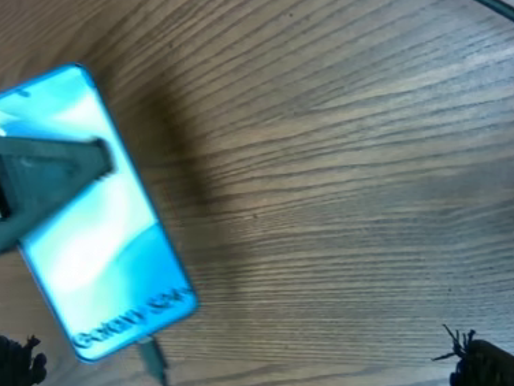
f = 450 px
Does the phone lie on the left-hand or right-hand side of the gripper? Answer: left
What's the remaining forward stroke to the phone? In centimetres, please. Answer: 13.9cm
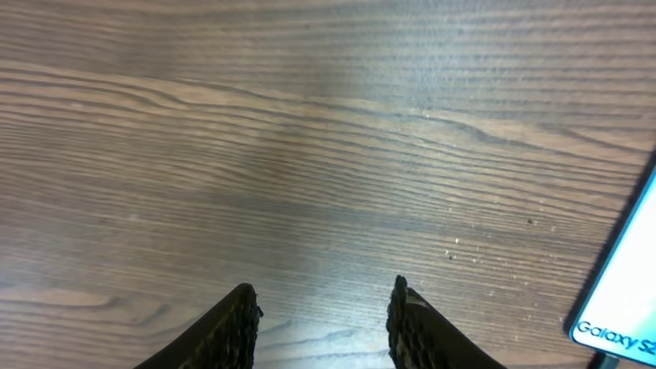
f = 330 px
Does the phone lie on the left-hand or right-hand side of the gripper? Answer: right
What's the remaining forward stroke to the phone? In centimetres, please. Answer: 9.3cm
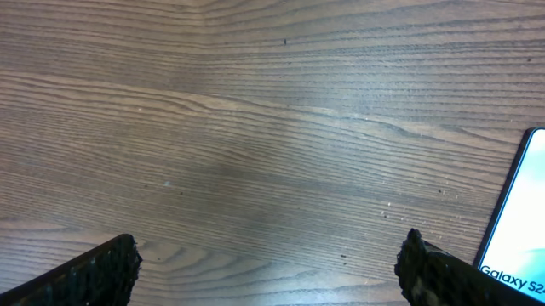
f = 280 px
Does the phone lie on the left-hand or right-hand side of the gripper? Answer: right
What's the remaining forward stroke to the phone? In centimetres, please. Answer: 12.1cm
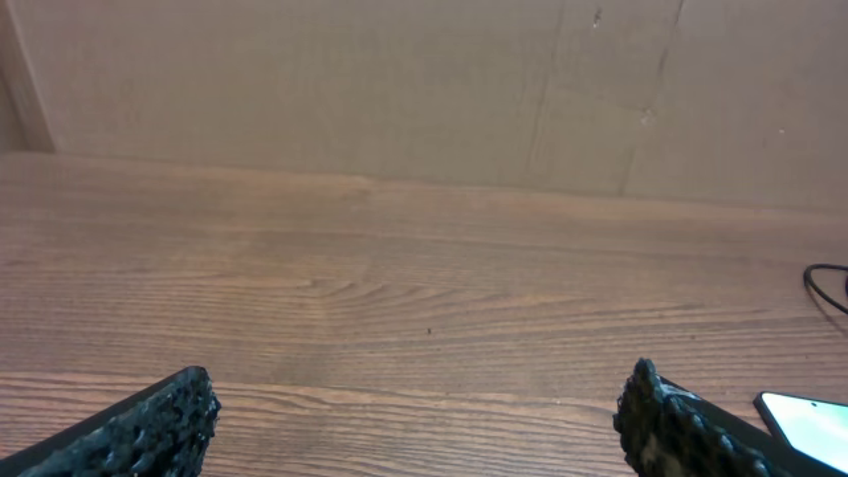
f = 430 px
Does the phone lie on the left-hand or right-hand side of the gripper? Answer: right
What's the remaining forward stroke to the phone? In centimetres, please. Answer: 13.9cm
